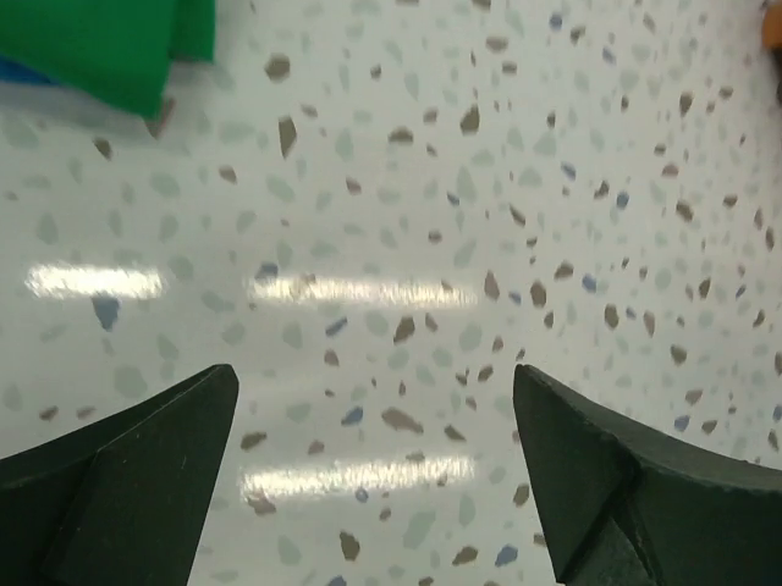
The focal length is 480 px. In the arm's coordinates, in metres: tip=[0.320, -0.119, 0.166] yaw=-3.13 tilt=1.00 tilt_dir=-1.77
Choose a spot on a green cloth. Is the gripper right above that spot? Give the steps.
Green cloth: pixel (110, 49)
Where the gripper would land: (302, 366)
Gap right in the picture ≈ -0.103 m
Gap up in the picture ≈ 0.150 m
Picture right, in the arm's axes = (cos(yaw), sin(yaw)) = (cos(-3.13), sin(-3.13)) = (-1.000, -0.012)
Picture up, in the arm's axes = (-sin(yaw), cos(yaw)) = (0.012, -1.000)
Move = gap right · picture right + gap up · picture up = -0.103 · (-1.000, -0.012) + 0.150 · (0.012, -1.000) = (0.105, -0.149) m
Goal = tip + move = (0.320, -0.119) + (0.105, -0.149) = (0.425, -0.268) m
Length of the move = √(0.105² + (-0.149)²) = 0.182 m
Lined up (within 0.02 m)? 0.182 ≥ 0.02, so no
